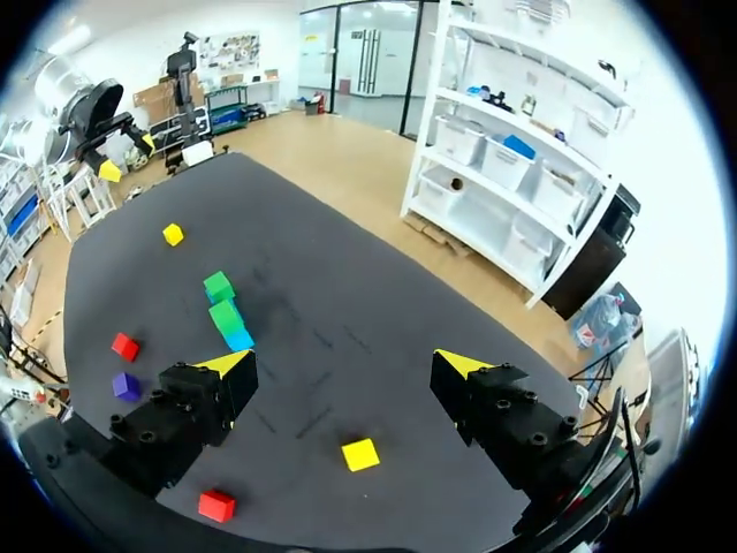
Question: distance the surface at <446, 206> and the surface at <313, 466>
A rough figure will do.
Answer: Around 152 centimeters.

Question: Between the surface at <439, 75> and the surface at <328, 252>, what's the distance? A rough figure will do.
Answer: Around 128 centimeters.

Question: Depth ordering question: the surface at <328, 252> in front of the surface at <492, 138> relative to the camera? Write 1 for yes and 0 for no.
Answer: 1

Question: Seen from the camera, which is farther off, the surface at <396, 396> or the surface at <439, 75>?
Answer: The surface at <439, 75>.

Question: From where this photo was taken, how far away is the surface at <313, 466>? A rough figure will do.
Answer: Around 20 centimeters.

Question: Can you tell how far the surface at <162, 173> is from the camera? A rough figure will do.
Answer: Around 223 centimeters.

